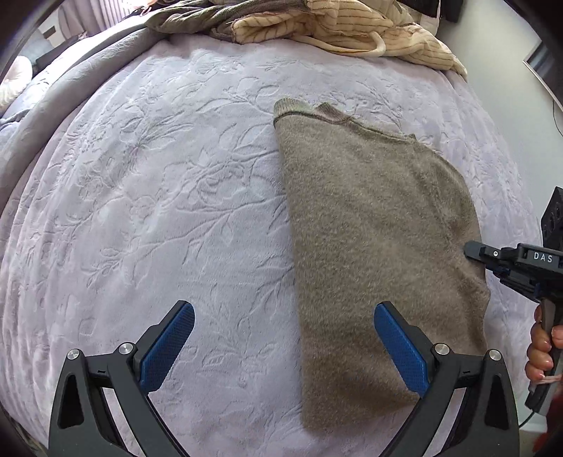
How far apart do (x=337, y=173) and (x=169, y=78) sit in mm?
312

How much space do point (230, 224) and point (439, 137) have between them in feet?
1.16

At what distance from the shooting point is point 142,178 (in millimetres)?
200

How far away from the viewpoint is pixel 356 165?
0.18 m

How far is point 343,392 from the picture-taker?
129mm

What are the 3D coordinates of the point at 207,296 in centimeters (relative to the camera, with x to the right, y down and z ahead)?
(-6.3, 4.9, 17.1)

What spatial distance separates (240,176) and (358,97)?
0.21 meters

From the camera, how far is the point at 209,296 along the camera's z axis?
0.560 ft

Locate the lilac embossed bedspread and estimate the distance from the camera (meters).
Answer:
(158, 210), 0.193 meters

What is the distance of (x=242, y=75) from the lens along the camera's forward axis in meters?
0.24

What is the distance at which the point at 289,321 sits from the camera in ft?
0.55

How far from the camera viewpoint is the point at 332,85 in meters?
0.25

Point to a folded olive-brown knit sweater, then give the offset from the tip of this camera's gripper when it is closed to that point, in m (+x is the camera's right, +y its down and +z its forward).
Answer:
(372, 253), offset (0.069, -0.024, 0.024)

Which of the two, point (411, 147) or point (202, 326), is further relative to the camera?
point (411, 147)

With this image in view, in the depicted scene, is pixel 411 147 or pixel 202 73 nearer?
pixel 411 147

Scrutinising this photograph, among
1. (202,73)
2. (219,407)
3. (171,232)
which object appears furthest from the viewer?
(202,73)

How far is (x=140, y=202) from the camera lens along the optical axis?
0.635ft

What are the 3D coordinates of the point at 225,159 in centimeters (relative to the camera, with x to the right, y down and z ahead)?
(-5.8, -8.1, 20.6)

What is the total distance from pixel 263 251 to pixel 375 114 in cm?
24.6
